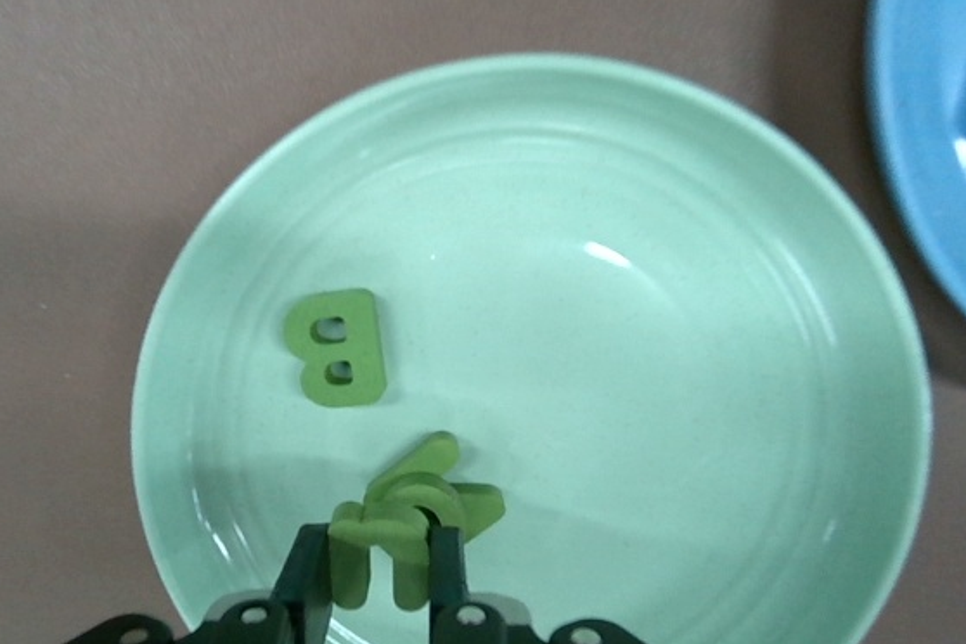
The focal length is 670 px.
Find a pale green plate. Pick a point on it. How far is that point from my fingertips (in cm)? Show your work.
Where the fingertips would meet: pixel (378, 589), depth ≈ 16.4 cm
Pale green plate: pixel (651, 319), depth ≈ 18.2 cm
Ahead = object depth - fingertip depth = 18.2 - 16.4 = 1.8 cm
Right of the fingertips ≈ 7.3 cm
Down from the fingertips ≈ -6.7 cm
Straight-line distance = √(ahead² + right² + down²) = √(1.8² + 7.3² + (-6.7)²) = 10.1 cm
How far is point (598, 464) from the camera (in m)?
0.190
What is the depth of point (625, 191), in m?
0.174
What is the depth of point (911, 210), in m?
0.153
